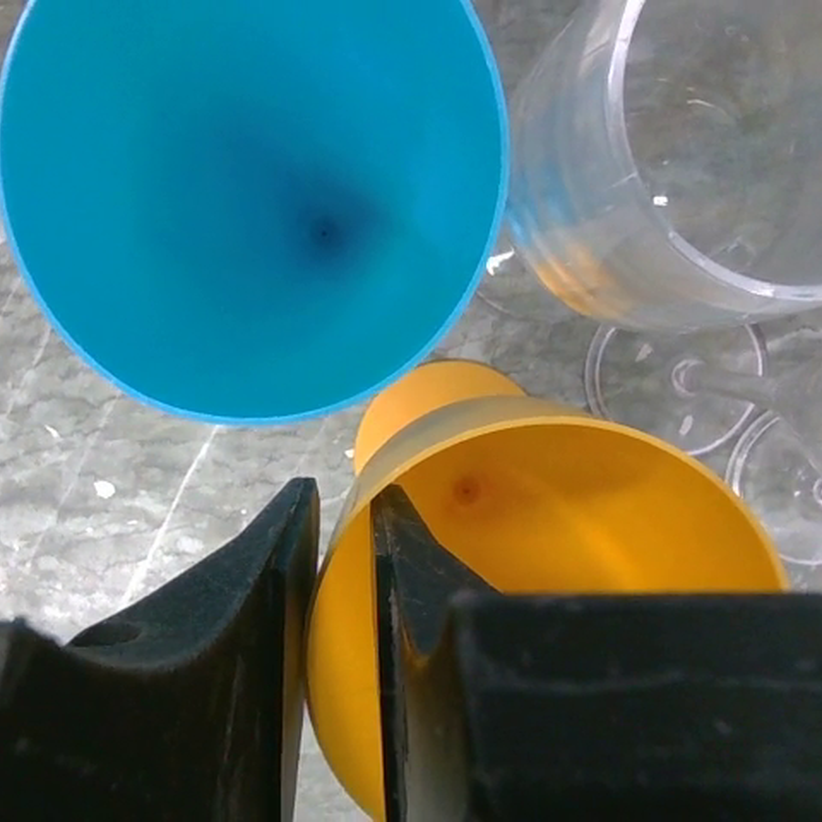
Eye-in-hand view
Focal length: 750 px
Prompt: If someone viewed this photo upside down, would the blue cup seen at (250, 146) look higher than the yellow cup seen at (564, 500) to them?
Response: no

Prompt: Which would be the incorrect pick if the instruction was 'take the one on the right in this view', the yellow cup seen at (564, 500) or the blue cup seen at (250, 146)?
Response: the blue cup

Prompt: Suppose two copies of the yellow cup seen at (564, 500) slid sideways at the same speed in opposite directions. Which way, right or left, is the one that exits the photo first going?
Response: right

